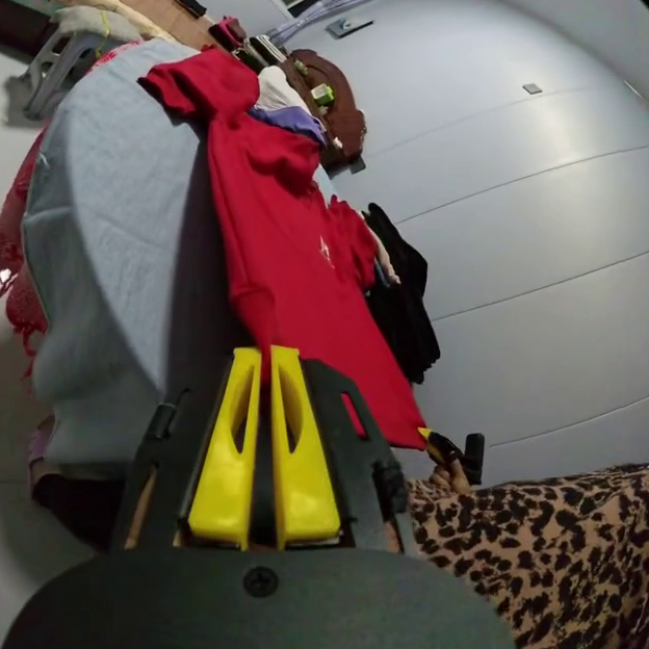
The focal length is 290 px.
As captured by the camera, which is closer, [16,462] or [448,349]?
[16,462]

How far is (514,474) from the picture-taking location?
108.5 centimetres

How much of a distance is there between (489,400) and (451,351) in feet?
0.947

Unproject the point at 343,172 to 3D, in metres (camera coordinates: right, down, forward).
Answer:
(0.164, -1.030, 1.883)

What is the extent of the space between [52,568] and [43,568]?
37 mm

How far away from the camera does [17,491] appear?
0.484 meters

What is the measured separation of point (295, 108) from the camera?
0.792 m

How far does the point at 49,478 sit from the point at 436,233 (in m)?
1.914

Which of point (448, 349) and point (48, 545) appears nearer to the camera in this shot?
point (48, 545)

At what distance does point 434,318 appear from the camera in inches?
56.31

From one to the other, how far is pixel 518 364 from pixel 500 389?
0.138 m

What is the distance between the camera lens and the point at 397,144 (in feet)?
5.766

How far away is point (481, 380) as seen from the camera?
1261 mm

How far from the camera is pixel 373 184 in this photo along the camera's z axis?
69.29 inches

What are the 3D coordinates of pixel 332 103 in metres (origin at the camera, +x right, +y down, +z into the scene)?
(0.148, -1.768, 2.024)

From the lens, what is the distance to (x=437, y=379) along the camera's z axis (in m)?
1.354

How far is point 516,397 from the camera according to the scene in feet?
3.832

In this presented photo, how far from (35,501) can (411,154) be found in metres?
2.525

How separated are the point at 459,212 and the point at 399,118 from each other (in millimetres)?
914

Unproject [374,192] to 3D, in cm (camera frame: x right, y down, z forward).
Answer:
(33.3, -80.8, 174.3)
